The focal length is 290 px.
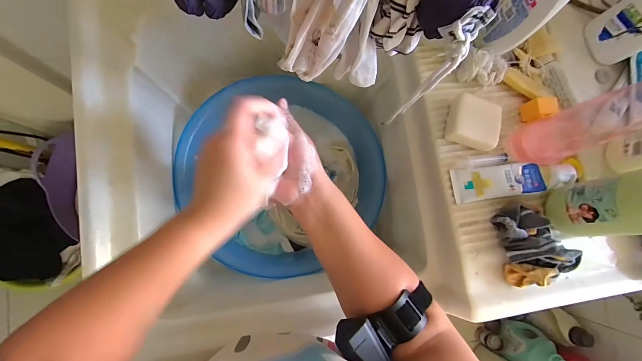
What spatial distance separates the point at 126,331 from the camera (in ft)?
0.737

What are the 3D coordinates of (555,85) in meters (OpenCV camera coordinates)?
(0.355, -0.145, 0.435)

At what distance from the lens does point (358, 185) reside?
59.6 cm

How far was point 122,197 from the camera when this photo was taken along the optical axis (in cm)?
39.0

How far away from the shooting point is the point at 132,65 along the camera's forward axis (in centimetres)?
41.8

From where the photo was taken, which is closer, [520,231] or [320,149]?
[520,231]

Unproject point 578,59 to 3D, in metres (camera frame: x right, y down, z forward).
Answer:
(0.405, -0.190, 0.451)

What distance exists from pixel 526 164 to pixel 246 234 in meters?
0.474

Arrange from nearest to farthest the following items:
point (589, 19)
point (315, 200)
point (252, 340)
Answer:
point (315, 200), point (252, 340), point (589, 19)

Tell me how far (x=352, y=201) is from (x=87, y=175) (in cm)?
42.7

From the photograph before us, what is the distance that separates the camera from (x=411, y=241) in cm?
47.9

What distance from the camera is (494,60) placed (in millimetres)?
418

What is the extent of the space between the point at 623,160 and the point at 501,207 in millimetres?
176

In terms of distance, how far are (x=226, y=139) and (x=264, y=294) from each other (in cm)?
29.8

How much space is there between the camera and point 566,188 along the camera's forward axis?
379mm

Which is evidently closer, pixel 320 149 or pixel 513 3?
pixel 513 3

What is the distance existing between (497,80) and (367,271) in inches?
13.19

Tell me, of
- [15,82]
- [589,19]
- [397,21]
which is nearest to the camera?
[397,21]

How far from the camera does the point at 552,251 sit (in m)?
0.347

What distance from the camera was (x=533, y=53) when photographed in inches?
17.25

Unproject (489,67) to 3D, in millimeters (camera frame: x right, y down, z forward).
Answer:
(238, -159, 403)

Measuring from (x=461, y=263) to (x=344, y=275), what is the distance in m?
0.182

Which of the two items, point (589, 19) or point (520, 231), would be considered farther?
point (589, 19)
